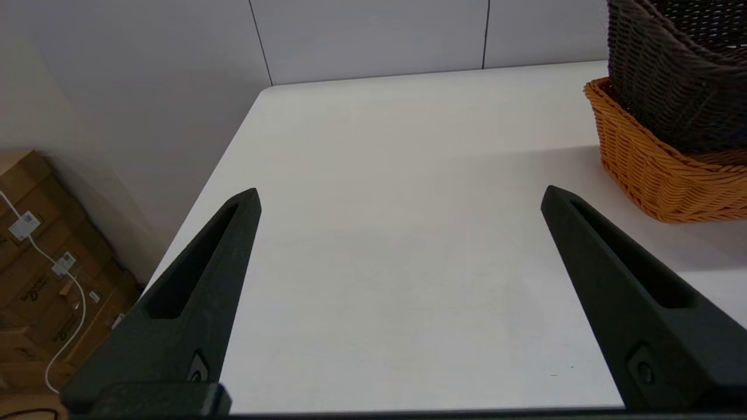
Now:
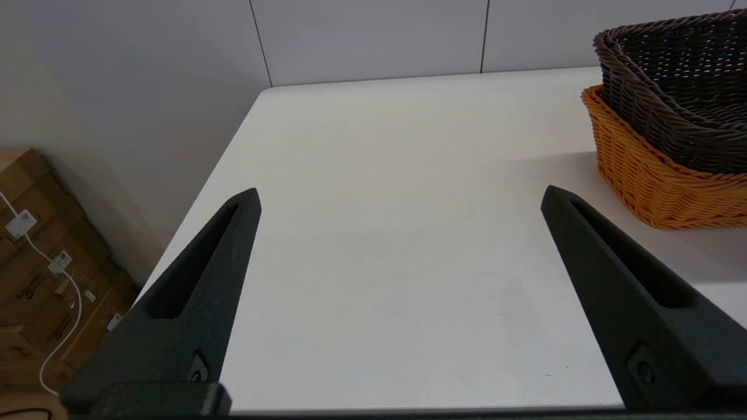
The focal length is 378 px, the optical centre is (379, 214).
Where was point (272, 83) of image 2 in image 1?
[272, 81]
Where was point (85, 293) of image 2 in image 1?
[89, 293]
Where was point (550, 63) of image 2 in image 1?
[552, 57]
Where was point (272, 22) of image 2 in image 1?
[271, 20]
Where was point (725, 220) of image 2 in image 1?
[733, 213]
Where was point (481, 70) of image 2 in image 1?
[483, 66]
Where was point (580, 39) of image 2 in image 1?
[583, 32]
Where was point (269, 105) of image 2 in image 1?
[270, 104]
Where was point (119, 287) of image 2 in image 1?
[123, 287]
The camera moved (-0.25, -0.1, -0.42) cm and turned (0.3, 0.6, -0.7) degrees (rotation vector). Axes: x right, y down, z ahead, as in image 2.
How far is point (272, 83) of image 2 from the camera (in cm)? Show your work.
In image 1: (272, 81)
Lens distortion: small
Corrected for the turn = (272, 81) rotated by (-0.3, -0.6, 0.7) degrees = (270, 82)
Shift in x = 270 − 272 = -2 px, too small to triangulate
Depth by eye ≈ 70.6 cm
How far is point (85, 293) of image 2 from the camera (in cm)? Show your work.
In image 1: (89, 293)
Lens distortion: small
Corrected for the turn = (89, 293) rotated by (-0.3, -0.6, 0.7) degrees = (81, 292)
Shift in x = 81 − 85 = -4 px, too small to triangulate
Depth by eye ≈ 70.2 cm
